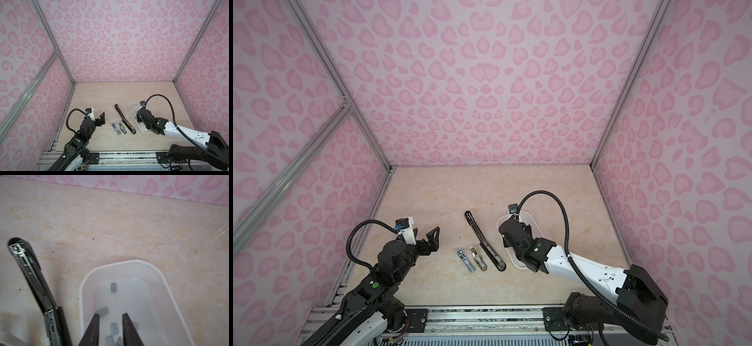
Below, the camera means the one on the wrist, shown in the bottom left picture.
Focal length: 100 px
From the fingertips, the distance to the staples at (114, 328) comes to 14 cm.
